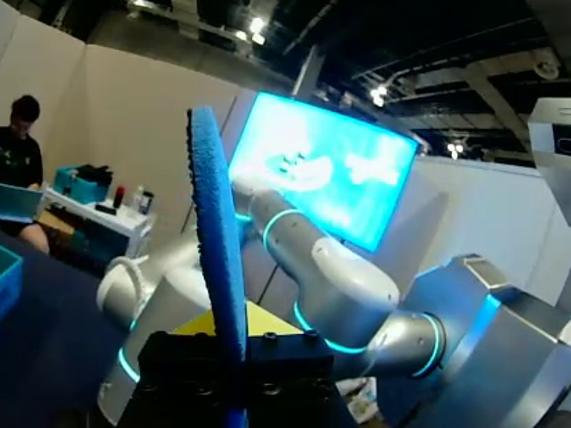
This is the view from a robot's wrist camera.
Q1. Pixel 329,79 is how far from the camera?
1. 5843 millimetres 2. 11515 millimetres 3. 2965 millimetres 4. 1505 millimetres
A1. 1

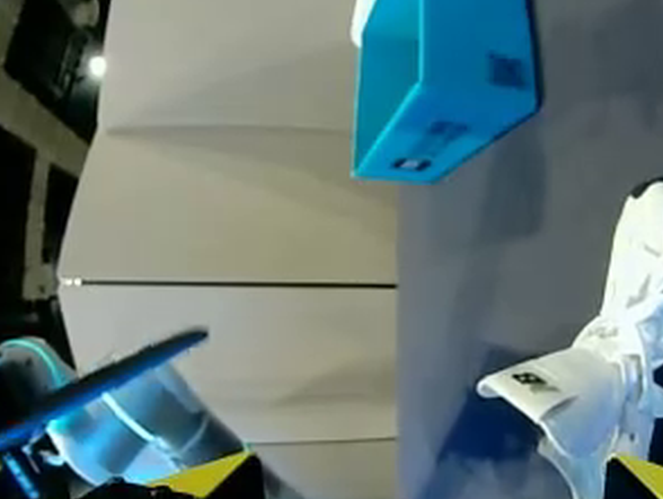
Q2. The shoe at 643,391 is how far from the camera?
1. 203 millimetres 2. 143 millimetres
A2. 1

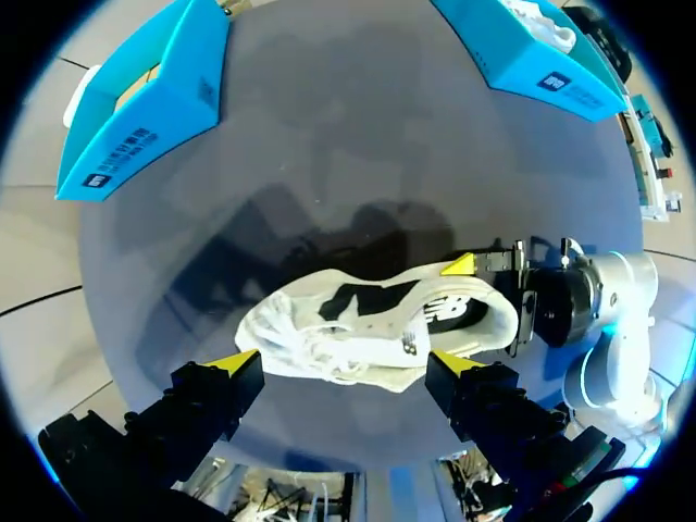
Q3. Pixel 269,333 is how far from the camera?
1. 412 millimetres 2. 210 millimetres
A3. 2

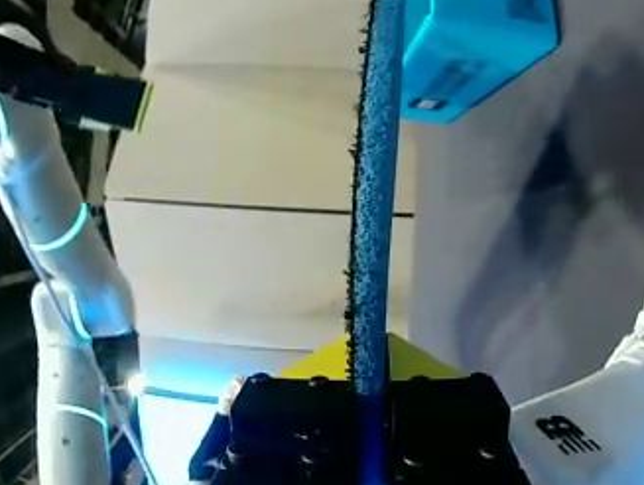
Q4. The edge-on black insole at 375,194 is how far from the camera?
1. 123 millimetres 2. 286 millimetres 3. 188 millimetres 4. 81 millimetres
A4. 4

